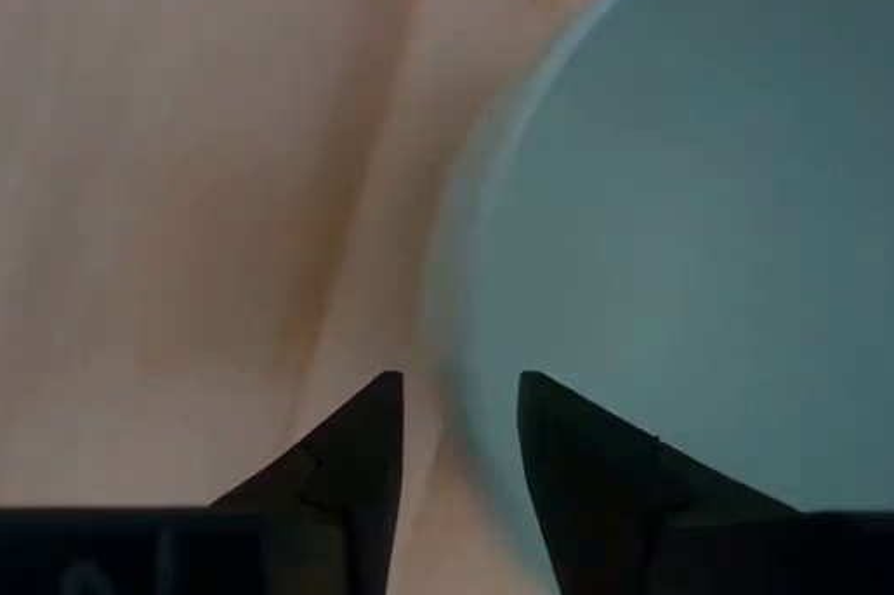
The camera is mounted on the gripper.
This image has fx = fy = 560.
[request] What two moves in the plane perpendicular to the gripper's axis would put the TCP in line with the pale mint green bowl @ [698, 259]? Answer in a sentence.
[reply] Correction is 8.1 centimetres to the right and 0.7 centimetres up.
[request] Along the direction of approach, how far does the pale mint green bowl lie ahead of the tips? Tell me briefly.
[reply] Around 7.8 centimetres to go.
